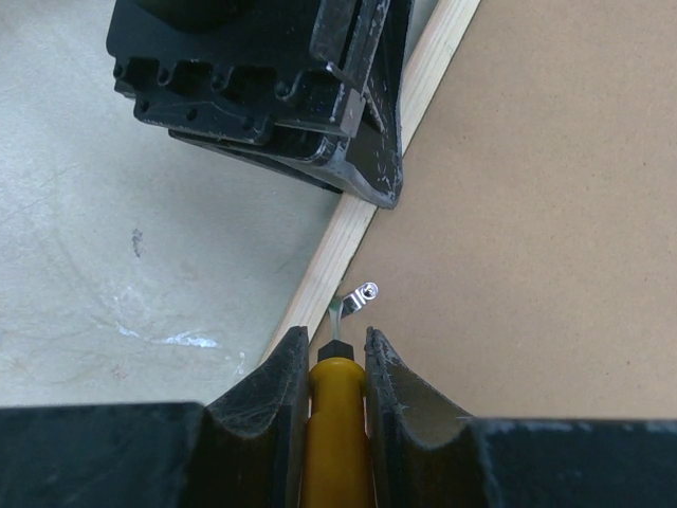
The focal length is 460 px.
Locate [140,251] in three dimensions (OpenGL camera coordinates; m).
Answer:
(-0.088, 0.001, -0.205)

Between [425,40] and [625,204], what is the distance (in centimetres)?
11.5

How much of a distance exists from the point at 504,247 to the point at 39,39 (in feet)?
0.721

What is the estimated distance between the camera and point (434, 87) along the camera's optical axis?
195mm

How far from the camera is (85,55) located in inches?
7.77

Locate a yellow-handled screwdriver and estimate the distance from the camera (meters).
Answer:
(339,423), 0.104 meters

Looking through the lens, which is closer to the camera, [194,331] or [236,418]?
[236,418]

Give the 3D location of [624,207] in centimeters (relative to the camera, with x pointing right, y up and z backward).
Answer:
(12.9, 2.1, -20.4)

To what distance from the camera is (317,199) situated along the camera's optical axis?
0.208m

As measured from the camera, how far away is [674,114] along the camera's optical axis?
0.203 metres

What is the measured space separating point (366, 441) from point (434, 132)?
0.141 metres

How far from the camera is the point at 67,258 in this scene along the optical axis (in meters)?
0.204

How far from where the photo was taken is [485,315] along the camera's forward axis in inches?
8.27

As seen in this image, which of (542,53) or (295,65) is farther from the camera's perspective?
(542,53)

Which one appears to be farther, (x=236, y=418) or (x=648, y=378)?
(x=648, y=378)

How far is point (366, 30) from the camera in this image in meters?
0.108

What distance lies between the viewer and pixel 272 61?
0.322ft

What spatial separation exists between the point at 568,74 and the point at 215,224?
16.9cm
